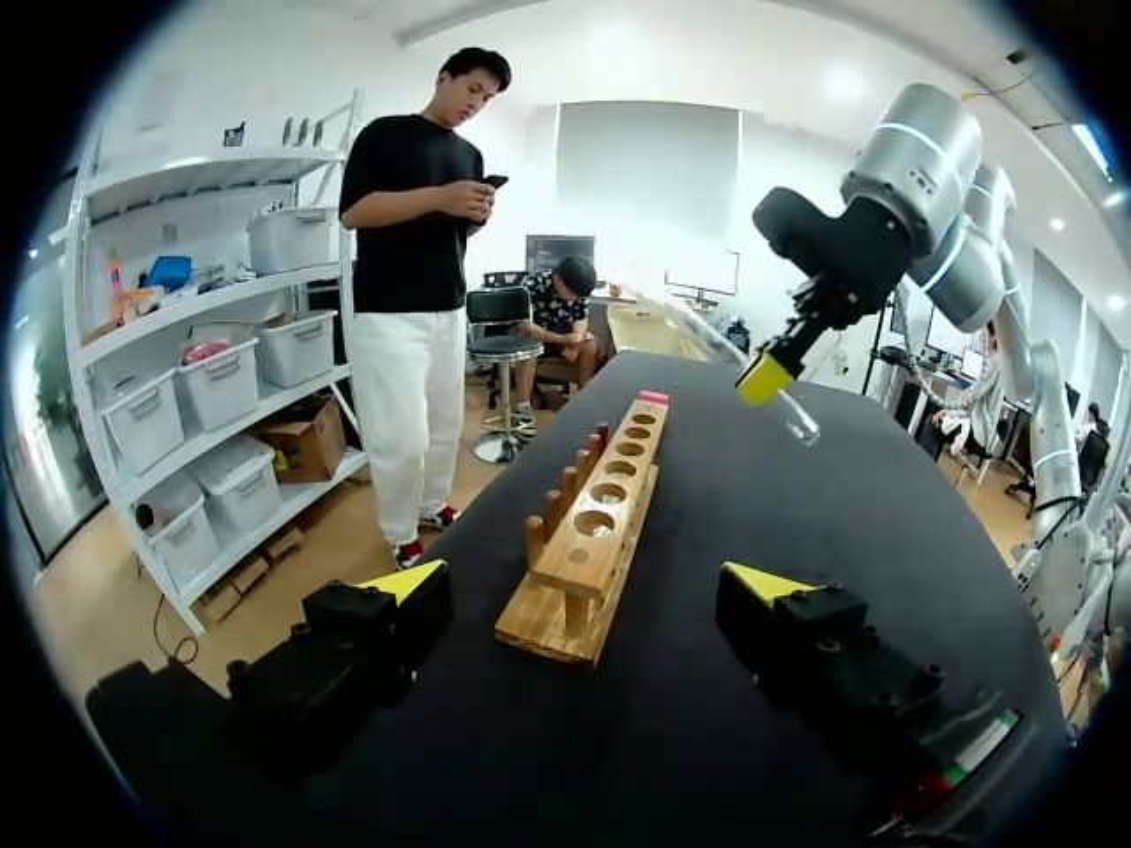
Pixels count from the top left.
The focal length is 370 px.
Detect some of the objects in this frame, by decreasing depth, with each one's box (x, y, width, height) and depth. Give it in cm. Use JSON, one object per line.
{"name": "computer monitor", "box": [525, 235, 71, 37], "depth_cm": 269.8}
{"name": "computer monitor", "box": [664, 251, 76, 48], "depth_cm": 263.7}
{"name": "brown cardboard box", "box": [254, 396, 92, 88], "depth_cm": 116.0}
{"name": "white storage bin", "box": [256, 311, 82, 76], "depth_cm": 102.9}
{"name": "wooden test tube rack", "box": [495, 392, 173, 276], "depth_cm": 18.5}

